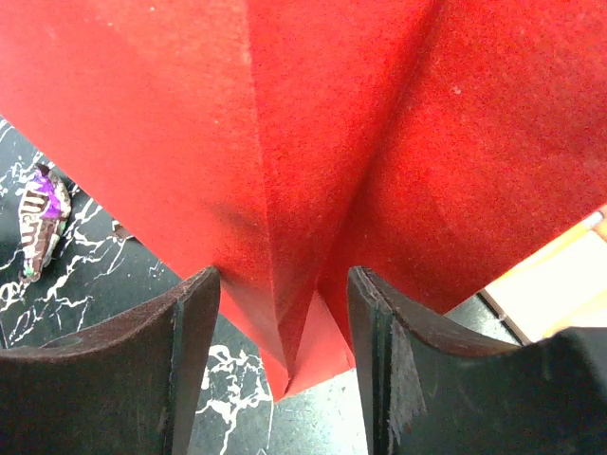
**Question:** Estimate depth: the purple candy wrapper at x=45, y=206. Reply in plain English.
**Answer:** The camera sees the purple candy wrapper at x=45, y=206 at a depth of 36.9 centimetres.

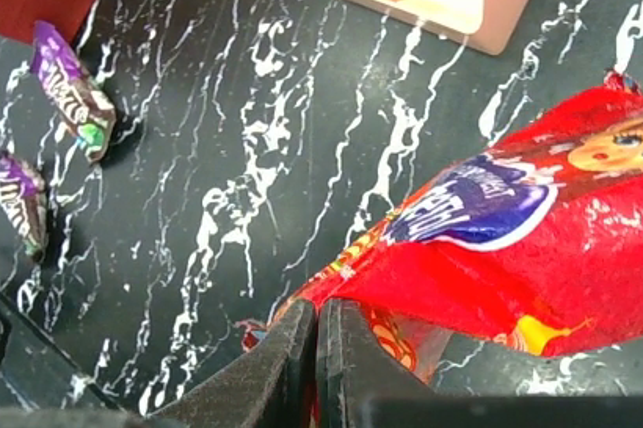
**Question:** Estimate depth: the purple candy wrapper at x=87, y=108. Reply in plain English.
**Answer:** The camera sees the purple candy wrapper at x=87, y=108 at a depth of 53.2 centimetres.

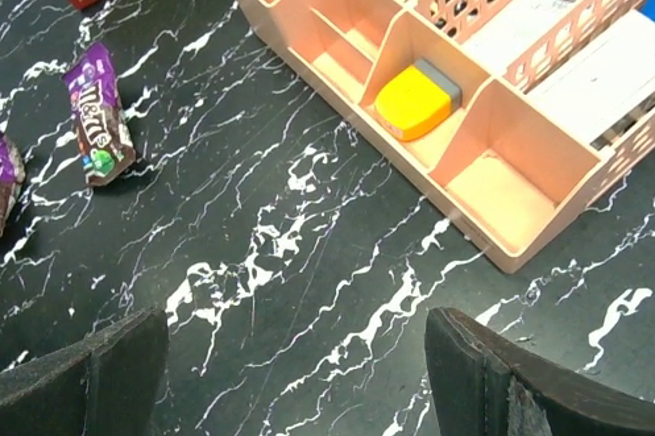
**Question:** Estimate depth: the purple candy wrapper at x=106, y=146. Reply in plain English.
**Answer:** The camera sees the purple candy wrapper at x=106, y=146 at a depth of 46.3 centimetres.

